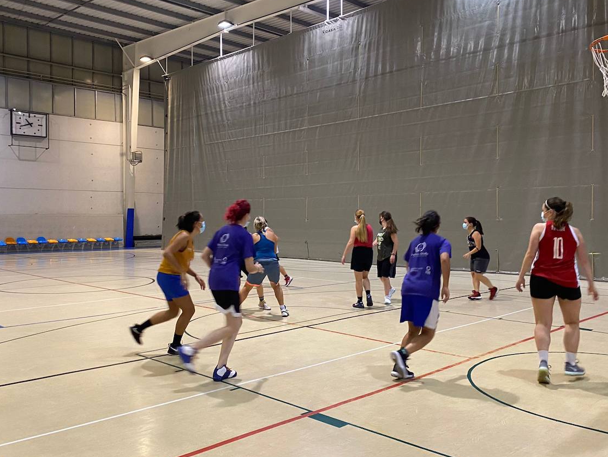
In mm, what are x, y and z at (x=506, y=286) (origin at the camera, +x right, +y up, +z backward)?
(4824, -1390, -13210)

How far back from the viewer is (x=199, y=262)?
67.1 ft

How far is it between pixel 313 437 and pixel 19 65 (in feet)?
91.3

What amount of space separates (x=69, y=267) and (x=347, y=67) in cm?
1212

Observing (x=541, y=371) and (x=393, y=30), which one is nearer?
(x=541, y=371)

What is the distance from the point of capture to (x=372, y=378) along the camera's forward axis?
18.1 ft

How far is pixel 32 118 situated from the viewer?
26.3 metres

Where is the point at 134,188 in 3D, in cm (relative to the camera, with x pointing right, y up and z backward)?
(-943, 220, -3004)

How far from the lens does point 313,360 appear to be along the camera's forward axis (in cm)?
618

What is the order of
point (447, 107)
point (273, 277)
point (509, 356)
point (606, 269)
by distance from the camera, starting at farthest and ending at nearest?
point (447, 107) > point (606, 269) > point (273, 277) > point (509, 356)

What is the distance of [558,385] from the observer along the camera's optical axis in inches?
207

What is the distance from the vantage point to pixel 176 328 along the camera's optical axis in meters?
6.38

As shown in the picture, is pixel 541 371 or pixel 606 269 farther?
pixel 606 269

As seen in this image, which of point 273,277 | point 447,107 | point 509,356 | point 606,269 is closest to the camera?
point 509,356

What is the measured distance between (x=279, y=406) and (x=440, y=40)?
1553cm

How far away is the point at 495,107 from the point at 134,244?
21.0 meters

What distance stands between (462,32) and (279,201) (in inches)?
374

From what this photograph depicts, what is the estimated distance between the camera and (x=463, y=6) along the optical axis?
668 inches

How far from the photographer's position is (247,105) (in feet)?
78.5

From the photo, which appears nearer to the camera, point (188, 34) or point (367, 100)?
point (367, 100)

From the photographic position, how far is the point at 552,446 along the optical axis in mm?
3859

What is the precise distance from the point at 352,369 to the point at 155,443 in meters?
2.53

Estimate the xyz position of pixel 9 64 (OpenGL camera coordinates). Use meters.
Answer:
(-14.18, 7.86, -25.77)
